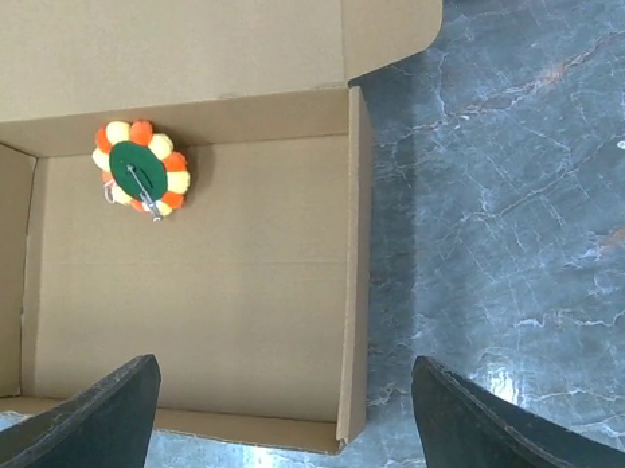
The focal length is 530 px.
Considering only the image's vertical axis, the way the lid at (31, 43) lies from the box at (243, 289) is up.
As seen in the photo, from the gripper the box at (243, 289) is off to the left.
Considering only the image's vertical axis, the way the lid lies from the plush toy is up.
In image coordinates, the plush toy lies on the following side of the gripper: left.
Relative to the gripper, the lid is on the left.
